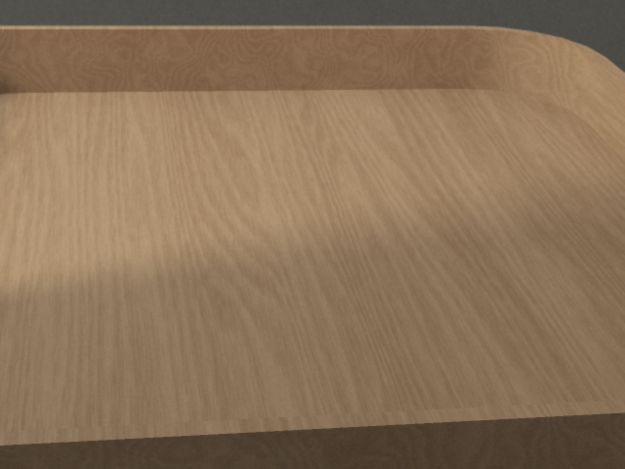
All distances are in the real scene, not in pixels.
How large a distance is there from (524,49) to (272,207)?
0.17 m

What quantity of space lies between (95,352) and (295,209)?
109mm

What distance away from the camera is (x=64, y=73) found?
1.666 ft

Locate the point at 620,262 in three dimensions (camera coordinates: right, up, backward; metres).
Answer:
(0.095, -0.009, -0.389)

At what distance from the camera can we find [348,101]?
517 mm

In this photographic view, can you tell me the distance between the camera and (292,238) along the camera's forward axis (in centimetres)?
39.4

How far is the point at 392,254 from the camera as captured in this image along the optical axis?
0.39 metres

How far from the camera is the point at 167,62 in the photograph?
1.681ft

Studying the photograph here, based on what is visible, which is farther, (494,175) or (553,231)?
(494,175)

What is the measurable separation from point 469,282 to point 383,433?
12.4 centimetres

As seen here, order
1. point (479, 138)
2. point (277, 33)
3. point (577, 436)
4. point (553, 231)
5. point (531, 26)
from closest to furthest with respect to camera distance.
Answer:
point (577, 436) < point (553, 231) < point (479, 138) < point (277, 33) < point (531, 26)

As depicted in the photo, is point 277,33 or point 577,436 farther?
point 277,33

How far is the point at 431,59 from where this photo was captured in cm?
53.0

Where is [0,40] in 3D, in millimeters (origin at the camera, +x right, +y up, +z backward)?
(-123, 76, -498)

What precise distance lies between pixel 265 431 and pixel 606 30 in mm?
448

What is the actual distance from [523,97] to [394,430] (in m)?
0.30

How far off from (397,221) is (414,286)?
0.152 feet

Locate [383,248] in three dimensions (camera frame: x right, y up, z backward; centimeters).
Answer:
(2.2, -0.4, -39.0)

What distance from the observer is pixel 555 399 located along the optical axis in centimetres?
31.5

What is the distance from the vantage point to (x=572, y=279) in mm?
376

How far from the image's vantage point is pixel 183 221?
0.40 m

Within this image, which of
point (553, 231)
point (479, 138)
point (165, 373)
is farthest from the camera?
point (479, 138)

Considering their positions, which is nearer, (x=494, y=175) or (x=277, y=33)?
(x=494, y=175)
